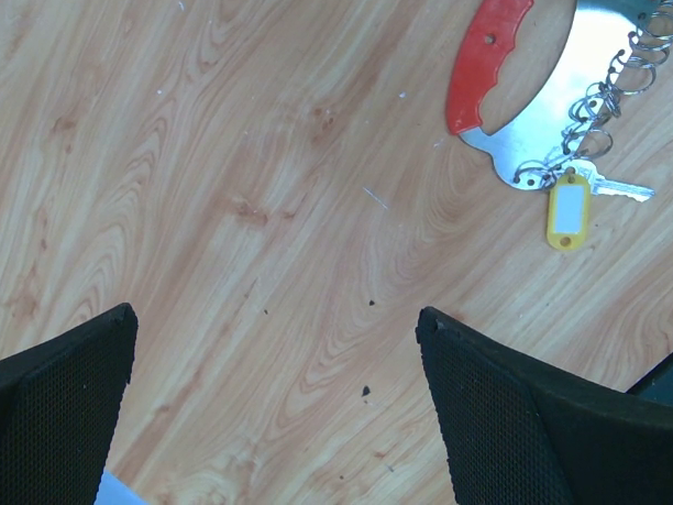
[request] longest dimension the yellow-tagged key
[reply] 5.0 cm
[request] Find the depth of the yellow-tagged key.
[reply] 29.6 cm
